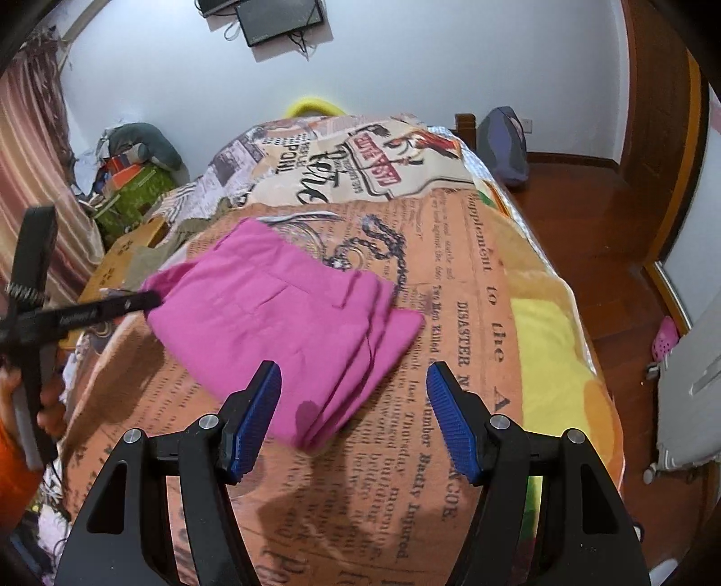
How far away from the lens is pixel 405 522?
118 mm

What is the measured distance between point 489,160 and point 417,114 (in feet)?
1.51

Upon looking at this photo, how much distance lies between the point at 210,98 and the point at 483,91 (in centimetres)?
151.1

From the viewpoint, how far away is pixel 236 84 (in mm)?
1077

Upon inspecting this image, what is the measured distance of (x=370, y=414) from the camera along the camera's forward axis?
0.17 m

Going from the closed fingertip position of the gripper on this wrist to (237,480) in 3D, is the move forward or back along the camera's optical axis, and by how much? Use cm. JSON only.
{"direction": "back", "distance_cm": 6.9}

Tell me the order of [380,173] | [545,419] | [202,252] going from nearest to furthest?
[545,419]
[202,252]
[380,173]

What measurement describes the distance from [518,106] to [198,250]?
1.73m

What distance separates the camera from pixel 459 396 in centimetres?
8.9

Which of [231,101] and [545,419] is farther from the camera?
[231,101]

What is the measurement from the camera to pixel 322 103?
1188 mm

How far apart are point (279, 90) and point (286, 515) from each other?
5.333ft

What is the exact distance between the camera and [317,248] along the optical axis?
12.96 inches

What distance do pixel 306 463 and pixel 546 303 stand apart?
257 mm

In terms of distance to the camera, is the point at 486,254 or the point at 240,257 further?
the point at 486,254

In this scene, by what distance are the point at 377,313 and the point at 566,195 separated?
1547 mm

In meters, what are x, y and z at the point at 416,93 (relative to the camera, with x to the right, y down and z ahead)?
(0.336, -1.077, 1.138)

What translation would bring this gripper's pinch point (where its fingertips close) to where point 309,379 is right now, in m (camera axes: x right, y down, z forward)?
(-0.028, 0.014, 0.039)

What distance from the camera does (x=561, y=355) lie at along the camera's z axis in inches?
7.42

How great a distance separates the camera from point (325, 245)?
1.083 ft

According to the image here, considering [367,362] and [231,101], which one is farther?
[231,101]

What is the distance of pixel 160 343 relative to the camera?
0.704 feet

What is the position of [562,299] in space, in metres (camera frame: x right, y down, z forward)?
(0.228, 0.001, 0.240)

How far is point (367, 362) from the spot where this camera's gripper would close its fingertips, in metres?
0.05

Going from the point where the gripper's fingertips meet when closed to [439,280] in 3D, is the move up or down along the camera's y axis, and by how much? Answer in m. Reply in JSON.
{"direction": "up", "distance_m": 0.054}

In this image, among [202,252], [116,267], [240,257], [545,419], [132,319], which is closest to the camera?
[545,419]

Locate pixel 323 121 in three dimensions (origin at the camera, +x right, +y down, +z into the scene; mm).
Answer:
(-78, -478, 639)
